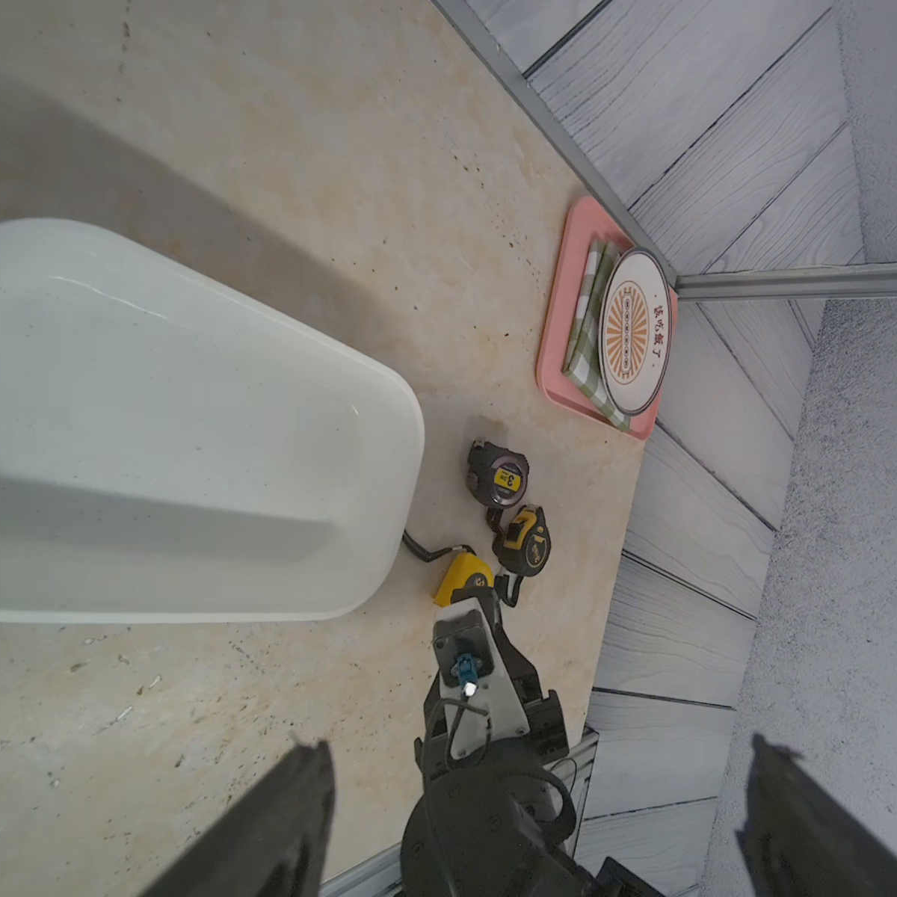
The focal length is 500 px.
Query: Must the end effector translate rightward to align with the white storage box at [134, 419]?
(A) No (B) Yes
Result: (A)
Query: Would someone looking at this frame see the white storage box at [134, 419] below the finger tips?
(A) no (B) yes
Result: (A)
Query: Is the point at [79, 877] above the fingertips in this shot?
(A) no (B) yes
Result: (A)
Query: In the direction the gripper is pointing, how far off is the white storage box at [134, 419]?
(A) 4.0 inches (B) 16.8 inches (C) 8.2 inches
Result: (C)
